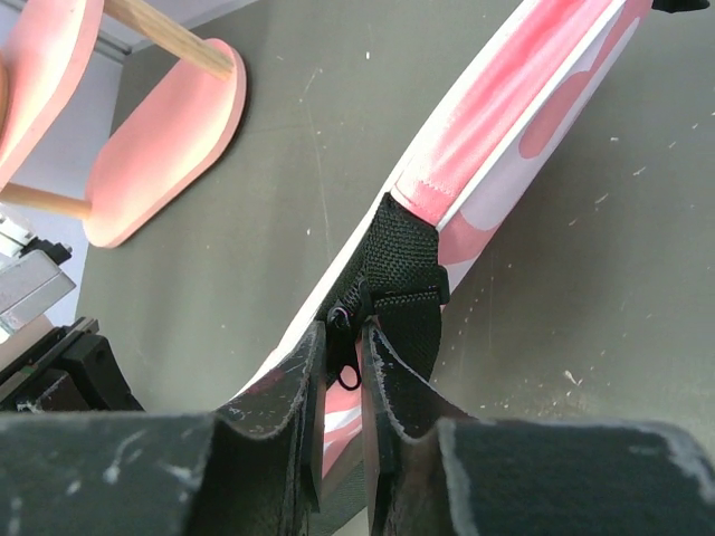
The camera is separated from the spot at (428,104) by 0.38 meters.
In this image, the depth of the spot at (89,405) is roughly 0.24 meters.
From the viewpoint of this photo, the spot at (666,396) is 0.26 meters away.
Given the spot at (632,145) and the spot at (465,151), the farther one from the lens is the spot at (632,145).
